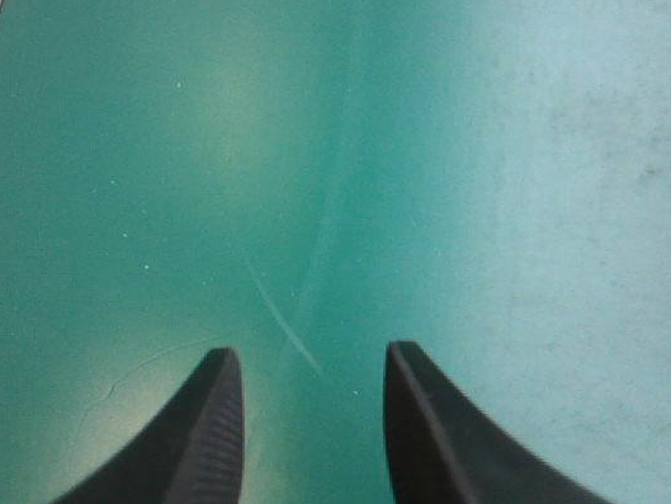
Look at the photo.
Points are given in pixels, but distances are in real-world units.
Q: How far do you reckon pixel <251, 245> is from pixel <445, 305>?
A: Estimated: 8.6 cm.
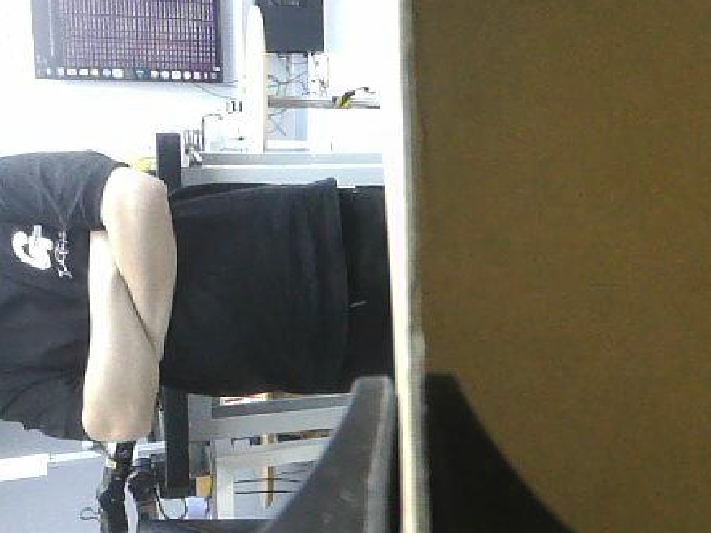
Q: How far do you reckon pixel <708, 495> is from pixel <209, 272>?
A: Estimated: 102.4 cm.
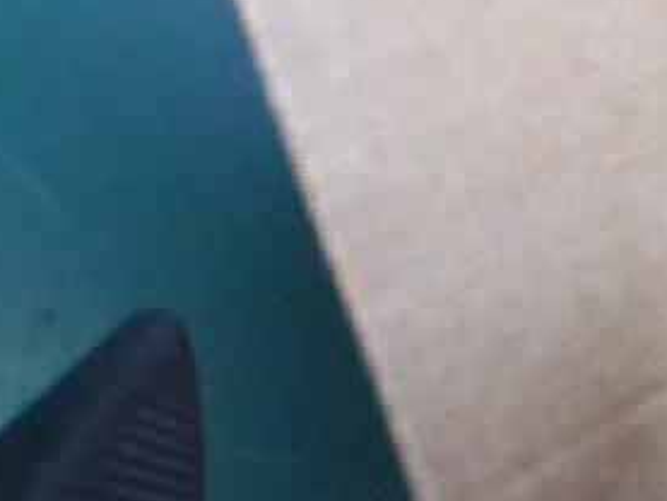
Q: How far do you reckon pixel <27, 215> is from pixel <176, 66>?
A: Estimated: 4.2 cm.
